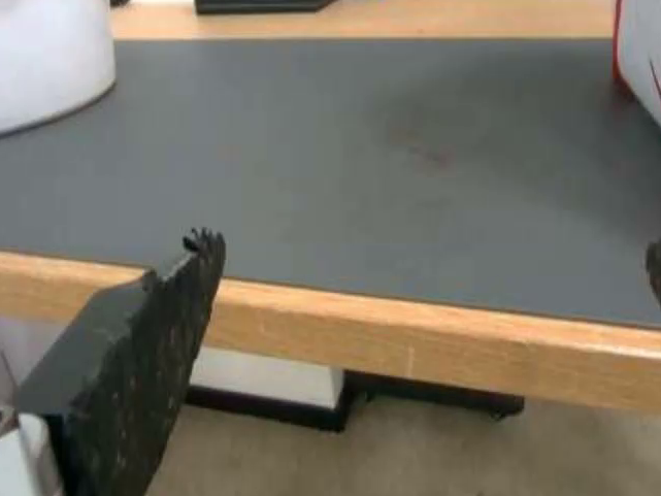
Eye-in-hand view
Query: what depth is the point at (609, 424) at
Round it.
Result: Maybe 111 centimetres.
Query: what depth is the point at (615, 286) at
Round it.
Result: Maybe 22 centimetres.
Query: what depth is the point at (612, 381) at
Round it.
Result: Maybe 21 centimetres.
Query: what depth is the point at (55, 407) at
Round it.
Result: Maybe 8 centimetres.
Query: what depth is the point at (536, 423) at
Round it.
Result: Maybe 115 centimetres.
